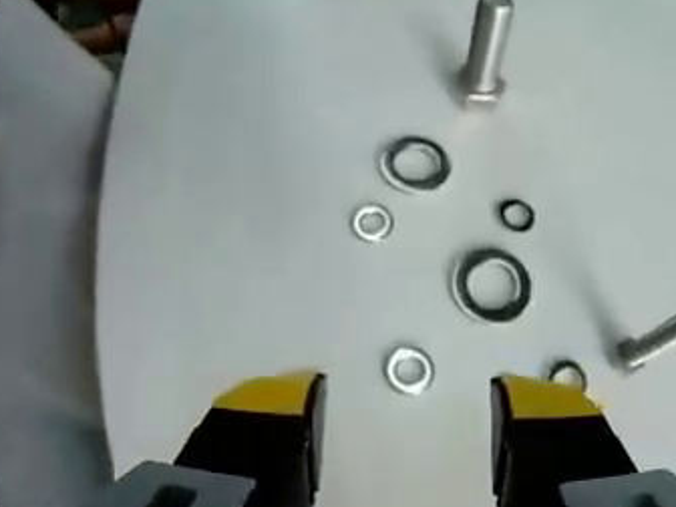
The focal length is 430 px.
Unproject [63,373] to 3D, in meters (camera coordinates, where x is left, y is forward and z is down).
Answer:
(0.132, 0.169, 0.062)

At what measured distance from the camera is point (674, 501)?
0.046 meters

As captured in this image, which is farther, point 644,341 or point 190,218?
point 190,218

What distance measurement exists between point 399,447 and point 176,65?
0.883ft

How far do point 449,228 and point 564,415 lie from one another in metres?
0.116

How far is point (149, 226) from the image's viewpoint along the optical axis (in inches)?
7.96

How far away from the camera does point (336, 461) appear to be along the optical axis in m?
0.146

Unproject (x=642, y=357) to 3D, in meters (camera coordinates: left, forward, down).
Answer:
(-0.117, 0.134, 0.046)

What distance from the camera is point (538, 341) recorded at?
0.159 m

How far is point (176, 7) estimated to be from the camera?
0.308 metres

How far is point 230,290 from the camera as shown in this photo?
0.599 ft

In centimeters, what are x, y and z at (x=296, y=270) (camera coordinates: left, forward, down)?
(1.8, 18.4, 0.8)

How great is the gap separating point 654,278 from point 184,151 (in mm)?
253

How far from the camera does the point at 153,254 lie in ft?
0.637

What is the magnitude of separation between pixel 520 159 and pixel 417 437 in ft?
0.471

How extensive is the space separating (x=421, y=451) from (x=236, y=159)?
164 mm

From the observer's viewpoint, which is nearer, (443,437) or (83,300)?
(443,437)

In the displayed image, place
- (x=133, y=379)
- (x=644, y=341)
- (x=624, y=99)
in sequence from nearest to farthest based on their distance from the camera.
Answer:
1. (x=644, y=341)
2. (x=133, y=379)
3. (x=624, y=99)

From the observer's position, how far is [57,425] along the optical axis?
0.507ft

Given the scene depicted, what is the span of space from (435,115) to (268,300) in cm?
13.2

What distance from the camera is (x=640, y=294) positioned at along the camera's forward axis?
6.30 inches

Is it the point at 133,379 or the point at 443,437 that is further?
the point at 133,379

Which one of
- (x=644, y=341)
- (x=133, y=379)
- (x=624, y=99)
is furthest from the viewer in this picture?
(x=624, y=99)
